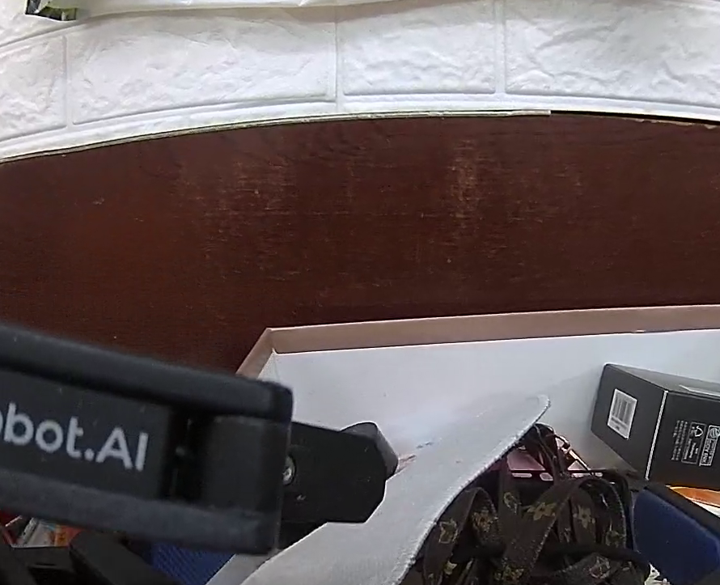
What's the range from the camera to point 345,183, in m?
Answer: Around 0.355 metres.
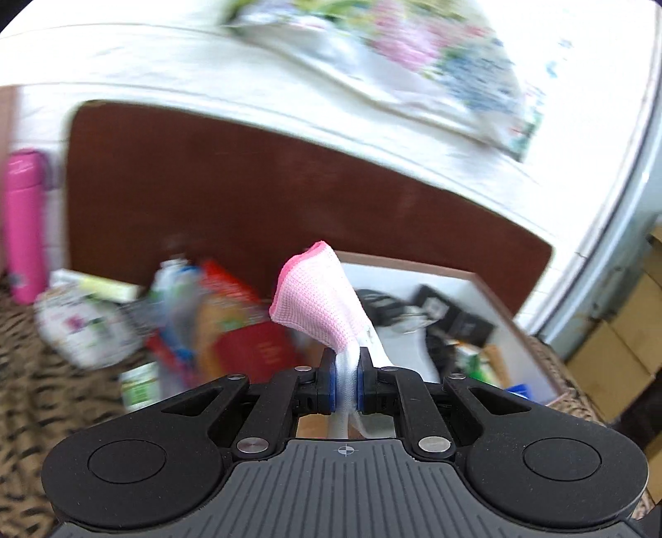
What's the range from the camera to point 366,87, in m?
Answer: Around 0.312 metres.
